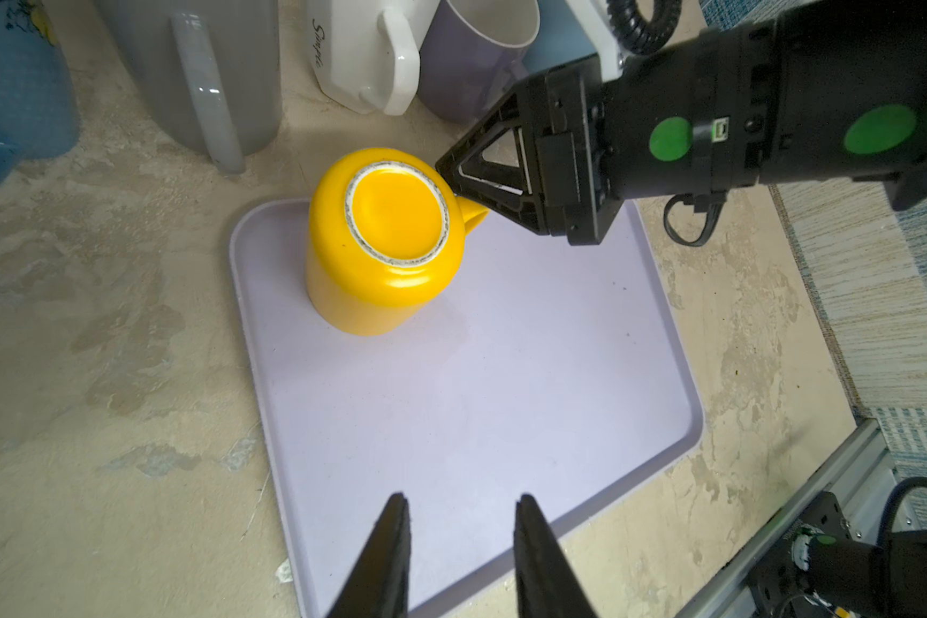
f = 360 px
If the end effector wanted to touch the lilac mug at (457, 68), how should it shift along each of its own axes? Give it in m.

Left by 0.008m, up by 0.119m, forward by 0.259m.

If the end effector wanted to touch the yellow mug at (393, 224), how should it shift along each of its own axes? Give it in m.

Left by 0.037m, up by 0.045m, forward by 0.112m.

